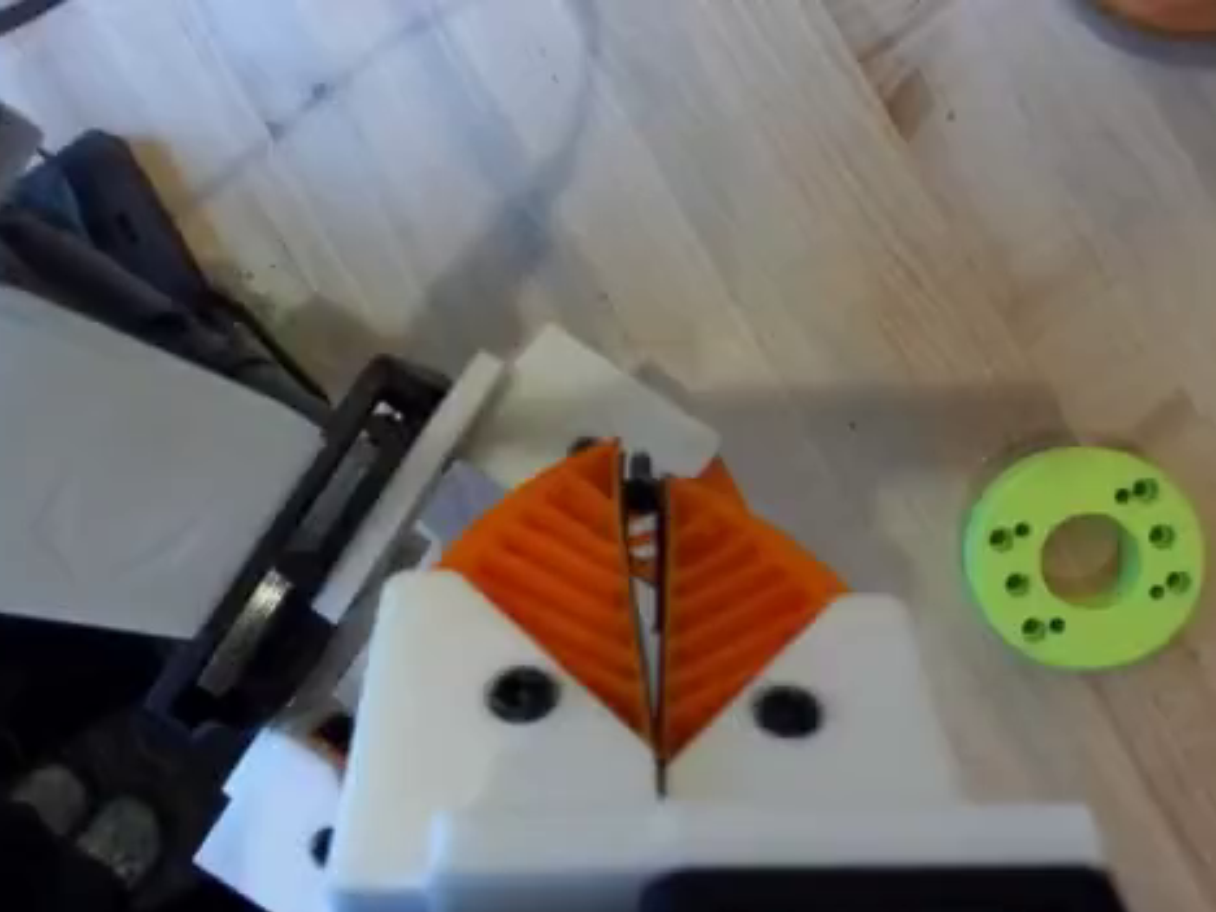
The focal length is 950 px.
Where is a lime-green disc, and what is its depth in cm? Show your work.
Pixel: (1084, 557)
Opposite edges: (965, 558), (1204, 558)
Size in pixels = 1204 - 965 = 239 px
Physical size ≈ 9.0 cm
Depth = focal length · physical size / size in pixels = 950 · 9.0 / 239 = 35.8 cm
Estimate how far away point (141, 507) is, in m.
0.186
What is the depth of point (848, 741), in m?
0.131
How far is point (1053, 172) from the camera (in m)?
0.383
